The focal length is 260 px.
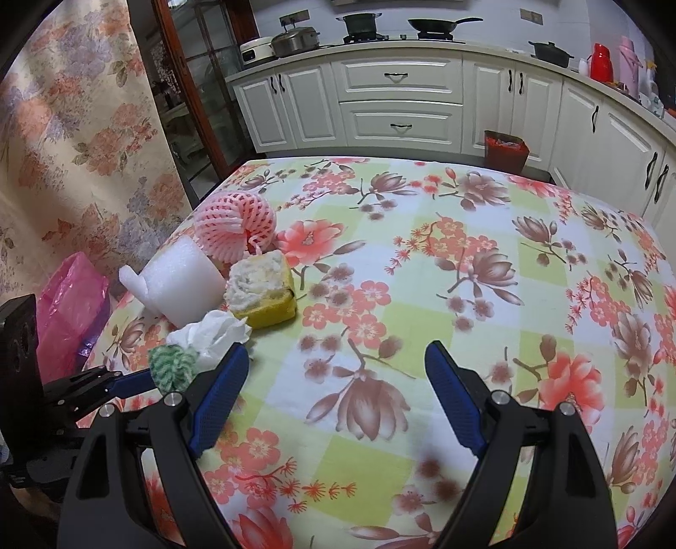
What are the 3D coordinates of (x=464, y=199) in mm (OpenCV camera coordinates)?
(150, -92, 271)

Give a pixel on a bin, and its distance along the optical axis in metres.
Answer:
(505, 152), 0.995 metres

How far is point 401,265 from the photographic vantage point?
0.228 metres

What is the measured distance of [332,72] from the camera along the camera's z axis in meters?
1.163

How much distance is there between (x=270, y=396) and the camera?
0.572 ft

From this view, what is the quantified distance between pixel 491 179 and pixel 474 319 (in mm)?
224

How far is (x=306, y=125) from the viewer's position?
1.516m

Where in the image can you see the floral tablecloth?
(444, 262)

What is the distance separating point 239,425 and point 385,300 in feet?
0.498

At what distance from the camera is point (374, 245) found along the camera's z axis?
249mm

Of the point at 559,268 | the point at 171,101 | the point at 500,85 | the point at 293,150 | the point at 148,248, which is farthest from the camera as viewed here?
the point at 171,101

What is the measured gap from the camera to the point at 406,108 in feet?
3.971

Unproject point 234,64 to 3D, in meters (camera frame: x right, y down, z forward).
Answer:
(-0.832, -1.734, 1.463)

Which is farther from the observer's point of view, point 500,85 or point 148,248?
point 500,85

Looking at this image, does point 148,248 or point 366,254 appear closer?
point 366,254

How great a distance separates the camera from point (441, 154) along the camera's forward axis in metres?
1.379

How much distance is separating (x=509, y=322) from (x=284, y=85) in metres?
1.754

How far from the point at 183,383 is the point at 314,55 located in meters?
1.637

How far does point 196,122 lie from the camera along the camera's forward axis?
1.393 meters
